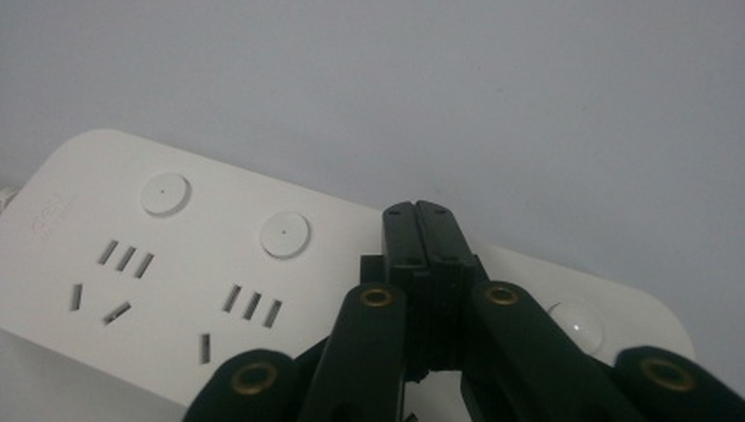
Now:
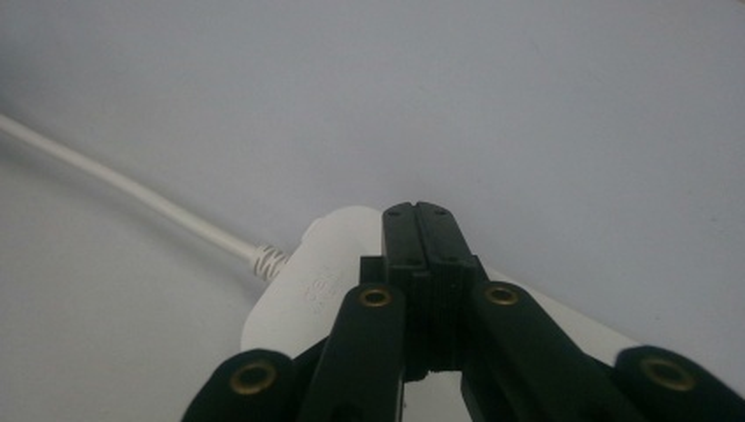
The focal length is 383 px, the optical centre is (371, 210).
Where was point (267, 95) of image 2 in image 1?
[49, 41]
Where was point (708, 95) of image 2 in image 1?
out of view
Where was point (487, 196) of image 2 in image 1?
[279, 104]
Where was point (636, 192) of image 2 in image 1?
[429, 75]
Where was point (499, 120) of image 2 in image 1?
[297, 27]
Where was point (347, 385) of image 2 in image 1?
on the gripper
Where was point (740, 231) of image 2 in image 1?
[522, 95]
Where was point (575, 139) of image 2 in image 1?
[372, 34]
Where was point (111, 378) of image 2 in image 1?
out of view
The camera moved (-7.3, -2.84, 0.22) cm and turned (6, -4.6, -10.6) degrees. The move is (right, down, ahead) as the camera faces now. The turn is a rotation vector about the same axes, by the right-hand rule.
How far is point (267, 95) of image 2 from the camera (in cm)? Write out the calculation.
In image 1: (49, 41)
Lens distortion: small
Corrected for the turn = (49, 41) rotated by (-6, 4.6, 10.6) degrees = (139, 47)
Parallax in x = 139 - 267 = -128 px
Pixels from centre = 139 - 371 = -232 px
Depth = (focal length * move right - pixels from centre * move ahead) / parallax = (383 * (-7.3) - (-232) * 0.22) / (-128) = (-2795.9 - (-51.04)) / (-128) = -2744.86 / (-128) = 21.4 cm
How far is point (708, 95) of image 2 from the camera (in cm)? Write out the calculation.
In image 1: out of view, so can't triangulate
Depth: about 20.5 cm
